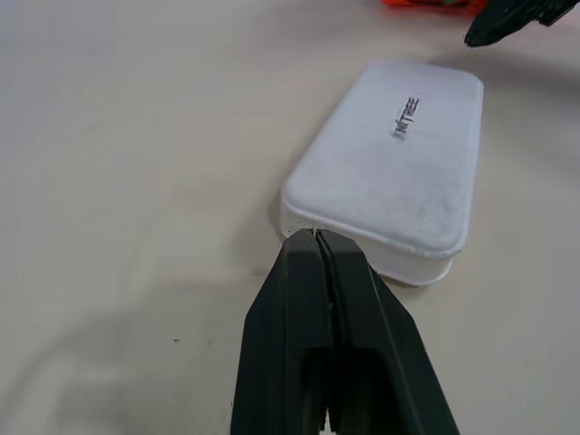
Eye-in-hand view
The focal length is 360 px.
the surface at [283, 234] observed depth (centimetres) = 17
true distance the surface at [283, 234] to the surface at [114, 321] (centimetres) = 8
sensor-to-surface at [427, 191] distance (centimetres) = 15
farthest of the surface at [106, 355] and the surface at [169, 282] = surface at [169, 282]
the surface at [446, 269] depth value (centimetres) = 15
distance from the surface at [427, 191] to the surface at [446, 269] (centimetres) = 3
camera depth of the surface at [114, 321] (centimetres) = 15
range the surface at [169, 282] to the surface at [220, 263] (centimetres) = 2
